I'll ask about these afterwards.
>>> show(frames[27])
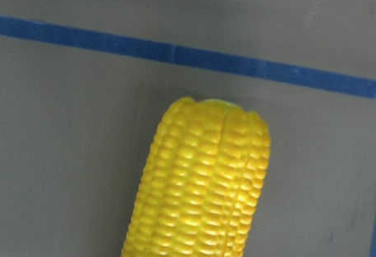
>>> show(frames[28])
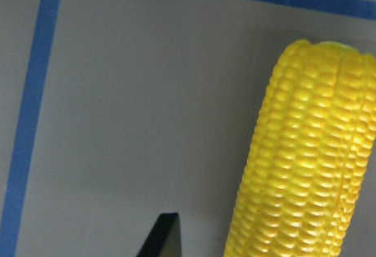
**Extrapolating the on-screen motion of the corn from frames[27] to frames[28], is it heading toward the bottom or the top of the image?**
The top.

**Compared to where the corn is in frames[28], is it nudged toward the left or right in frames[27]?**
Left.

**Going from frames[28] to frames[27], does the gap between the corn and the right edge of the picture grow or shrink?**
Grow.

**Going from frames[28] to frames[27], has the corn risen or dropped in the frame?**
Dropped.

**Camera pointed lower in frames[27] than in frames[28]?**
No.

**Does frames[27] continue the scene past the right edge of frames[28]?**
Yes.

